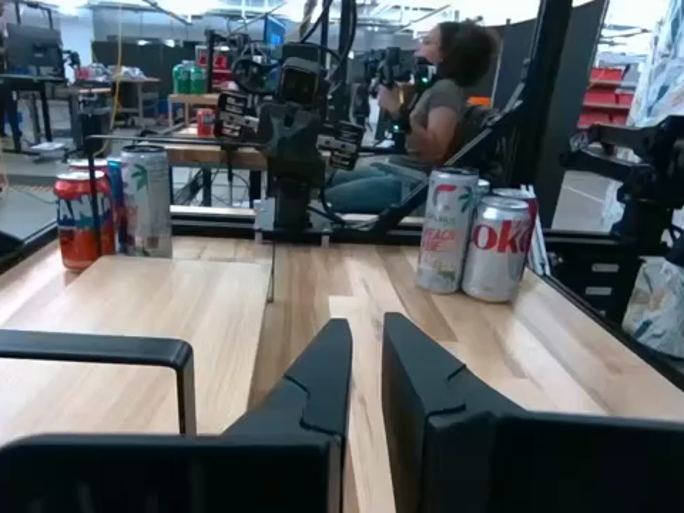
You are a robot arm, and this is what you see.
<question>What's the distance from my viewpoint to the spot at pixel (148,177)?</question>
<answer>About 562 millimeters</answer>
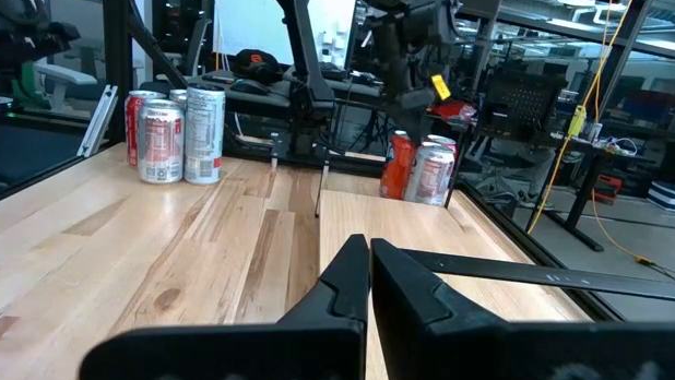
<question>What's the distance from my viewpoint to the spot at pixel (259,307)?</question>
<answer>About 346 millimeters</answer>
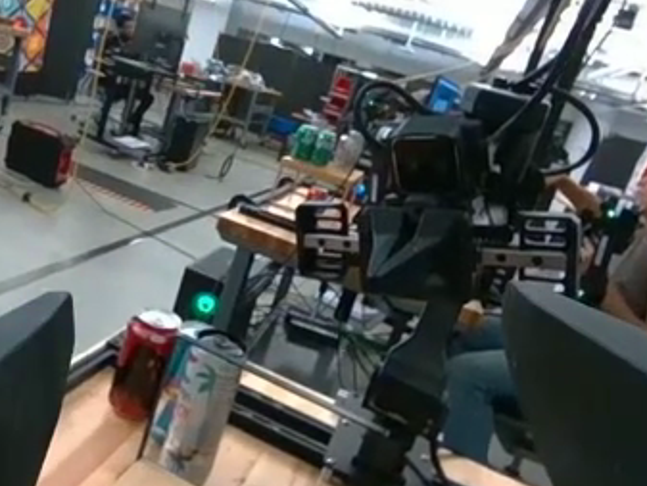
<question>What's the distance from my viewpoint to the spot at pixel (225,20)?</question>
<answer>About 5337 millimeters</answer>
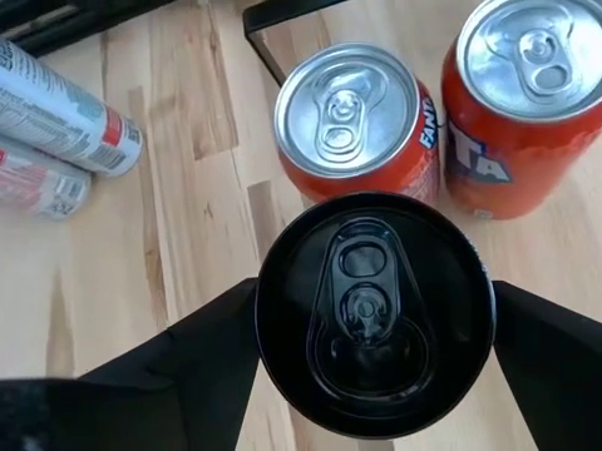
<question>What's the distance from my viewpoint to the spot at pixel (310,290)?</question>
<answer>About 99 millimeters</answer>
